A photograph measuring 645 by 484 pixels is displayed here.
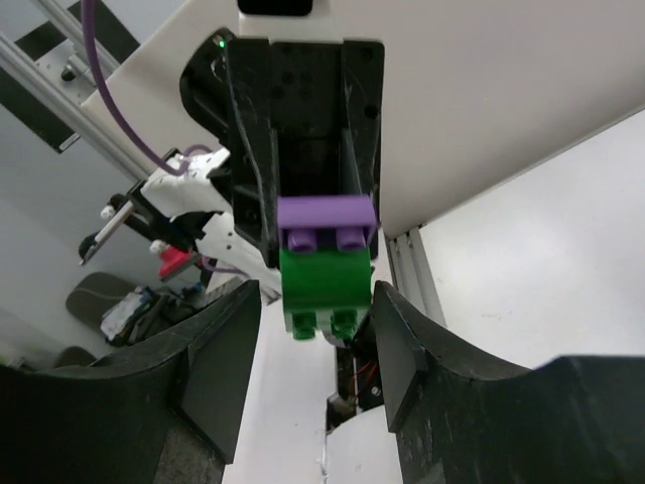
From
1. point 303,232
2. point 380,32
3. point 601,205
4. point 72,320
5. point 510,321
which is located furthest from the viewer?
point 72,320

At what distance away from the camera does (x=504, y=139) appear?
2.385ft

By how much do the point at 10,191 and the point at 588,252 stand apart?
2.95m

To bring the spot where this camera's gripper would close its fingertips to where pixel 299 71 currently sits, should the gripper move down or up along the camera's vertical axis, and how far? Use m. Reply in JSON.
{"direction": "up", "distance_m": 0.110}

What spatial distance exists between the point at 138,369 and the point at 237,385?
52mm

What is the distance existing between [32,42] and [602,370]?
1064 millimetres

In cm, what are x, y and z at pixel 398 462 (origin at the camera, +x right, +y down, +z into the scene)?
(1.6, 5.4, 9.5)

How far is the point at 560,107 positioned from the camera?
69.2 cm

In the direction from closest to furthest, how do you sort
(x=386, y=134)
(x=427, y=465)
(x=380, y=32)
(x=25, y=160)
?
(x=427, y=465) < (x=380, y=32) < (x=386, y=134) < (x=25, y=160)

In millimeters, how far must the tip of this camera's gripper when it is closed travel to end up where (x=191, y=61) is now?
210

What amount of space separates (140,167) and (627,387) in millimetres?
869

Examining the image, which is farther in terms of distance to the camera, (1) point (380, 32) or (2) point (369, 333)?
(1) point (380, 32)

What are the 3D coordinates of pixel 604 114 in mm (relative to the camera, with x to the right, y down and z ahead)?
(487, -222, 697)

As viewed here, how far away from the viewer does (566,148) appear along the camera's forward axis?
0.70m

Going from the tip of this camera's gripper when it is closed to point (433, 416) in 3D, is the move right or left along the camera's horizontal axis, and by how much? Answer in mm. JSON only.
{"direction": "right", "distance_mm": 22}

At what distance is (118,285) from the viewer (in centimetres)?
267.9

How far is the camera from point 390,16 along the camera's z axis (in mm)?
619

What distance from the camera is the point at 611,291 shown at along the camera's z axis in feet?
1.53

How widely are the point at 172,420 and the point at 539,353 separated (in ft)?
1.63

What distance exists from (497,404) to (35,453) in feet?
0.17

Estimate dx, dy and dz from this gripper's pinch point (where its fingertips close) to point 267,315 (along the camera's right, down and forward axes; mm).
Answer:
(-139, 153, 750)

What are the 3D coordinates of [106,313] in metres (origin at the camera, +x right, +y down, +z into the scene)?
(-1.455, 0.478, 2.536)

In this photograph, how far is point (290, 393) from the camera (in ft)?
2.23

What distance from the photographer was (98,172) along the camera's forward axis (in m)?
2.33

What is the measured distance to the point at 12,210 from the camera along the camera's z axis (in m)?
2.42

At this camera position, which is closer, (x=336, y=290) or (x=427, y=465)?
(x=427, y=465)

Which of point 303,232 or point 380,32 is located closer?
point 303,232
